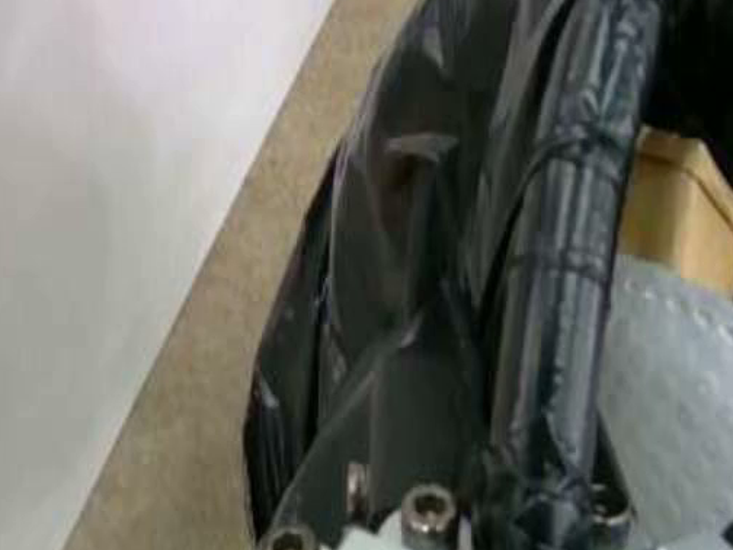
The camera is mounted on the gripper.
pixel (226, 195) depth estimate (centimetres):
58.6
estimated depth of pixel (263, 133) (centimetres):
64.2
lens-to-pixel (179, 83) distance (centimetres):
45.7
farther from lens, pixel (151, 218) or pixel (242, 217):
pixel (242, 217)
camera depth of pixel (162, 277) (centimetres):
50.6
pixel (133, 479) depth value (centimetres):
50.5
